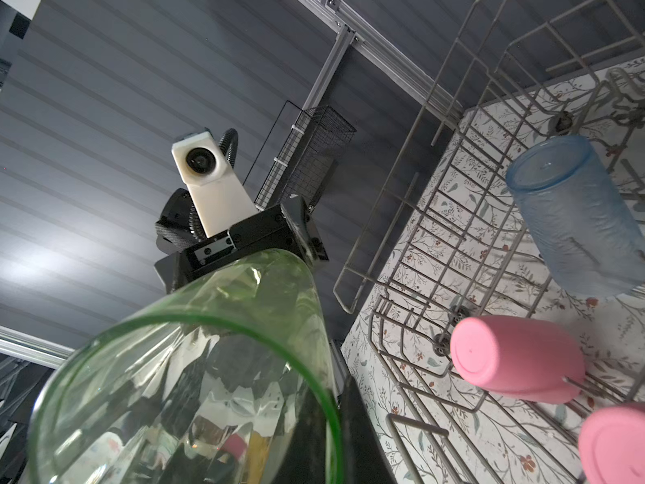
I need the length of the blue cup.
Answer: 15.5 cm
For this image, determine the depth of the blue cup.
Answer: 24.1 cm
